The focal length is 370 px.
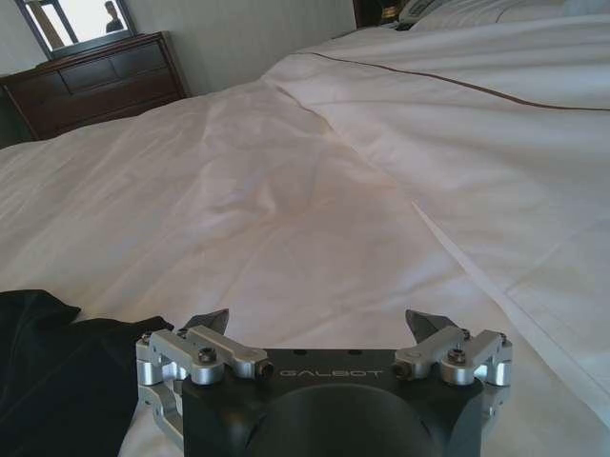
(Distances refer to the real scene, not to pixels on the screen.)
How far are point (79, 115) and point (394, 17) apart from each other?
7.416ft

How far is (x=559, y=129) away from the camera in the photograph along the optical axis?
317 mm

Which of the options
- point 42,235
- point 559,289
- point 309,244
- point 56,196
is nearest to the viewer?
point 559,289

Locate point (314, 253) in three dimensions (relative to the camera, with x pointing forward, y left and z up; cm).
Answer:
(37.5, -1.4, -2.2)

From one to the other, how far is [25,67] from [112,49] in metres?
0.90

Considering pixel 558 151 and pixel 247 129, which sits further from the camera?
pixel 247 129

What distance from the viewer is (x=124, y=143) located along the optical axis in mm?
1010

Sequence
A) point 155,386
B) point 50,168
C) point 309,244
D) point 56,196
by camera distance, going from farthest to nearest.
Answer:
1. point 50,168
2. point 56,196
3. point 309,244
4. point 155,386

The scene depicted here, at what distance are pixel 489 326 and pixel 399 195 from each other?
215mm

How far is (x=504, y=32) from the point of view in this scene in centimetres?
58.1

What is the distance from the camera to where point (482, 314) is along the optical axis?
0.905 ft

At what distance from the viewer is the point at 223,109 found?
1027mm

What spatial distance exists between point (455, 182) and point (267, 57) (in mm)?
3280

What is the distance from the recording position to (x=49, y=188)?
2.664ft

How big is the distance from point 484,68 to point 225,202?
394 mm

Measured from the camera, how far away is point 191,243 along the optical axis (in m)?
0.47

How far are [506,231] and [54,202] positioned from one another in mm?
796

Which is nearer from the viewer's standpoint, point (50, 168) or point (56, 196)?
point (56, 196)

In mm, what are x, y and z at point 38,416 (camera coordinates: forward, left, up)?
(288, 203, -144)

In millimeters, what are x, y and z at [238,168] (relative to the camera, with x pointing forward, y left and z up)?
(634, 105, 108)

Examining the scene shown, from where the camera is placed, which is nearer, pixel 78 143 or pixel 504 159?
pixel 504 159

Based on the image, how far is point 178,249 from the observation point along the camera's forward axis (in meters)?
0.47

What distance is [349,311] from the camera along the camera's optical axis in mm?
307
